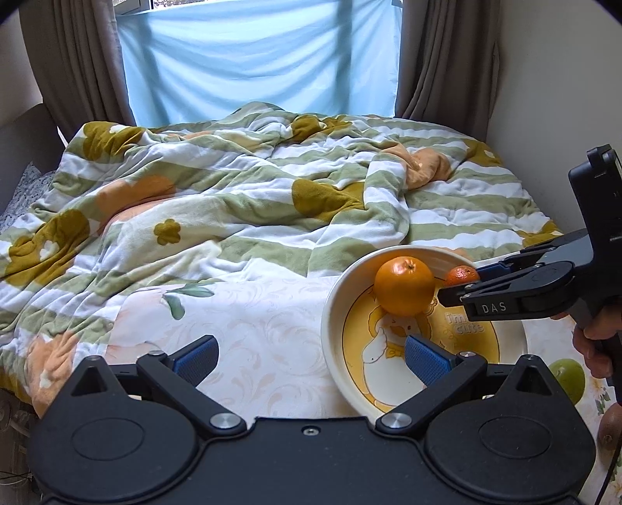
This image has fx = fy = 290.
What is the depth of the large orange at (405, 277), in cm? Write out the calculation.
Actual size ≈ 5.6 cm
Edge pixels: (397, 316), (411, 256)
Size in the image = √((411 − 397)² + (316 − 256)²) = 62 px
Distance from the camera = focal length × actual size / size in the image = 290 × 5.6 / 62 = 26.2 cm
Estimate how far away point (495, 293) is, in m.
0.16
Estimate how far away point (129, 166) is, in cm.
67.3
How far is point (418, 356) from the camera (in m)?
0.12
